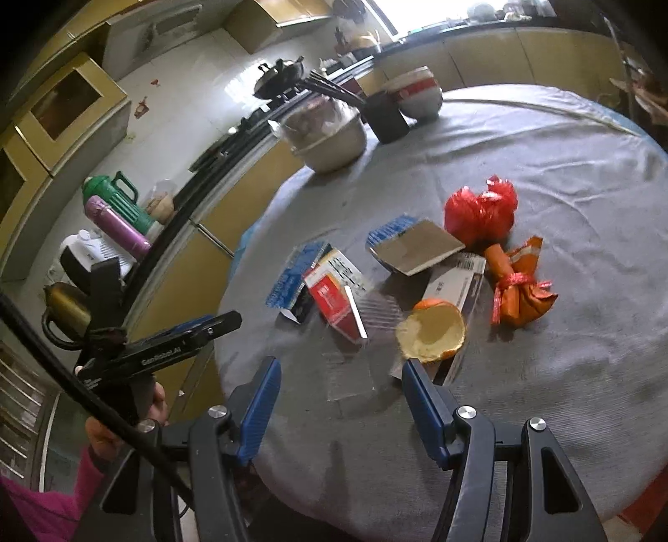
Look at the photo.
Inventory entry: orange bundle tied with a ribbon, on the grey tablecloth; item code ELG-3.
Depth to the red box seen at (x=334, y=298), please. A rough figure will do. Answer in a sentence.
The red box seen at (x=334, y=298) appears at a camera distance of 216 mm.
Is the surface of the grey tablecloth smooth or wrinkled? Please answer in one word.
Wrinkled
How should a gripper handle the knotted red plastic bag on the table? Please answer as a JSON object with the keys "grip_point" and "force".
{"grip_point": "the gathered knot at the top", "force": "gentle"}
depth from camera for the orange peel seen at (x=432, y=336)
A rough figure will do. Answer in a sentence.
The orange peel seen at (x=432, y=336) sits 165 mm from the camera.
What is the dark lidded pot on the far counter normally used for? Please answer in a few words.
Cooking food
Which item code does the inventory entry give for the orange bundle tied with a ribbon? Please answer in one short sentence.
The item code is ELG-3.
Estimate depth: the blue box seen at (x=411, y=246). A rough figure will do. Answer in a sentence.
By my estimate, the blue box seen at (x=411, y=246) is 196 mm from the camera.
